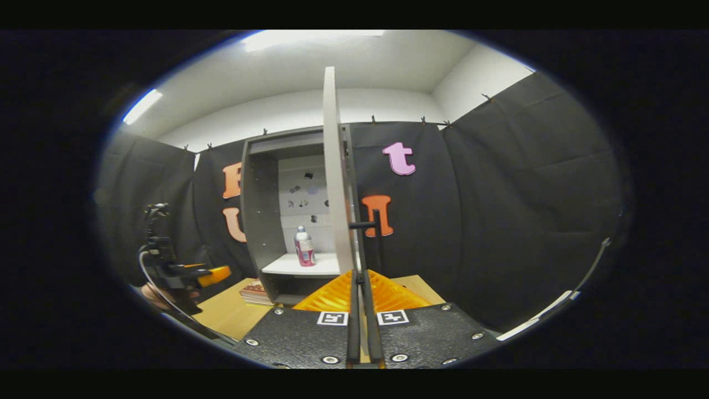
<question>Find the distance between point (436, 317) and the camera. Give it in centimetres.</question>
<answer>5.6 cm</answer>
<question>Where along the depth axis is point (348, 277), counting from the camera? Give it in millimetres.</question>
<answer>125 mm</answer>
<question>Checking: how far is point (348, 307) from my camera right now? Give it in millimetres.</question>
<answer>81 mm</answer>
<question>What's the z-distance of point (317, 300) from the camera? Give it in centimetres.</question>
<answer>8.9 cm</answer>
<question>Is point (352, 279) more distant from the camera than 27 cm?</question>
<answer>No</answer>
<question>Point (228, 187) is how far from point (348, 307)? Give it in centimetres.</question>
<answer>81.3 cm</answer>
